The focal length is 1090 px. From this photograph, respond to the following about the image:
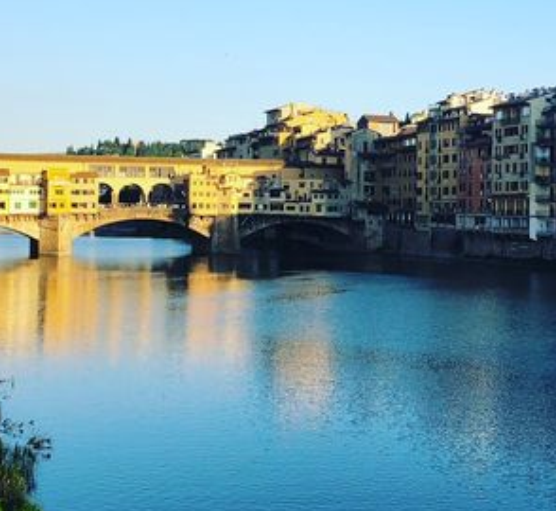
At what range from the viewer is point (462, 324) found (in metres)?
59.5

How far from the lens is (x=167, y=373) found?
4439cm

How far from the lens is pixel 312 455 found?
31.1 m

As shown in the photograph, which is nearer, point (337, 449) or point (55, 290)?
point (337, 449)

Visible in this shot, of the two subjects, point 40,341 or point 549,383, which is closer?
point 549,383

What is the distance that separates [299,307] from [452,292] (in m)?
14.1

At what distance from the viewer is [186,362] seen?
1871 inches

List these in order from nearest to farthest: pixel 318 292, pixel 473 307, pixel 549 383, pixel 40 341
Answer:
pixel 549 383 < pixel 40 341 < pixel 473 307 < pixel 318 292

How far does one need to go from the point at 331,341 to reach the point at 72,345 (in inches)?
490

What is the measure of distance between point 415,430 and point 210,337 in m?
22.1

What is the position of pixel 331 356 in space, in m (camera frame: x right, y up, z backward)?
(2.40, -4.48, -48.92)

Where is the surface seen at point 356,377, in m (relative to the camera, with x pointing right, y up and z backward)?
(3.12, -4.83, -43.80)

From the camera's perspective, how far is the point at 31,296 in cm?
7414

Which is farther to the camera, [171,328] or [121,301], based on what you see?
[121,301]

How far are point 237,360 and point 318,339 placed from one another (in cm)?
720

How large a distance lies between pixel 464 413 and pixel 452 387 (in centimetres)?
499

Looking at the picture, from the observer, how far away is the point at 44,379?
42549 millimetres

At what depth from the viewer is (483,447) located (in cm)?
3187

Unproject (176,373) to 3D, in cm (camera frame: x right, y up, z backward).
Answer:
(-409, -476, -4452)

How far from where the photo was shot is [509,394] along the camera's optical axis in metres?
39.7

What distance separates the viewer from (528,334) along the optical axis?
2169 inches

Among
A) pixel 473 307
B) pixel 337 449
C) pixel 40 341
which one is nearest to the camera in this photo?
pixel 337 449

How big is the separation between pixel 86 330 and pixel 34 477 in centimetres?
2957
